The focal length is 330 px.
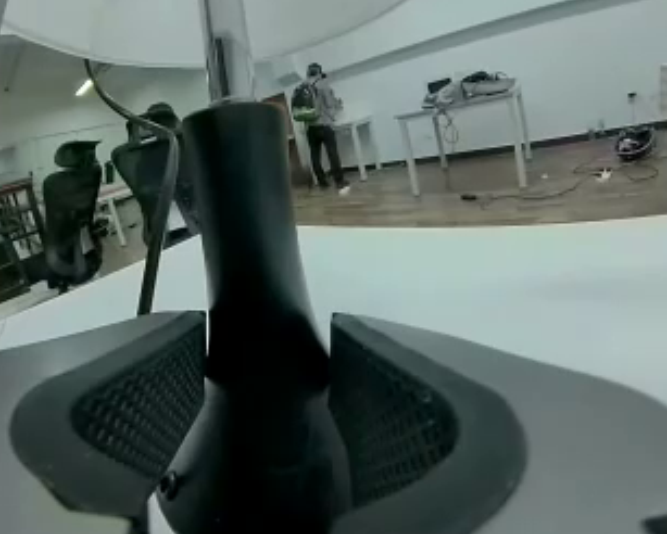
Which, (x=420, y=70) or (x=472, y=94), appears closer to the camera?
(x=472, y=94)

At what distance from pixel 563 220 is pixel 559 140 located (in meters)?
2.12

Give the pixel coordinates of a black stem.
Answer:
[253, 415]

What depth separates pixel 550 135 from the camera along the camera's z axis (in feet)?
10.91

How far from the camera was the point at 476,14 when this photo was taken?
2.89 m

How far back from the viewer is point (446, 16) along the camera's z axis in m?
3.04

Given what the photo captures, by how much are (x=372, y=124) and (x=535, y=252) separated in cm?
447.0

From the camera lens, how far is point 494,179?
2.91 m

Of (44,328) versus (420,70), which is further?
(420,70)

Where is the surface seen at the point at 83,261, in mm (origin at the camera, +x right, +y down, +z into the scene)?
(-1495, 62, 1695)

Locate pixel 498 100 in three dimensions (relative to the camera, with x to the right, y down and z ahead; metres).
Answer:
(1.336, -1.180, 2.264)

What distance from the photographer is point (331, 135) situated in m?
3.90

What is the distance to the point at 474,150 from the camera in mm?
3773

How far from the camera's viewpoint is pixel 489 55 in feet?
10.31

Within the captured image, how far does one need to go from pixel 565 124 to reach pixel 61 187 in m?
4.62

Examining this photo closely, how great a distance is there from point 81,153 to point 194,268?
1734 millimetres

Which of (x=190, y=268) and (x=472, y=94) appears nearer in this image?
(x=190, y=268)

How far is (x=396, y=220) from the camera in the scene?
2642 mm
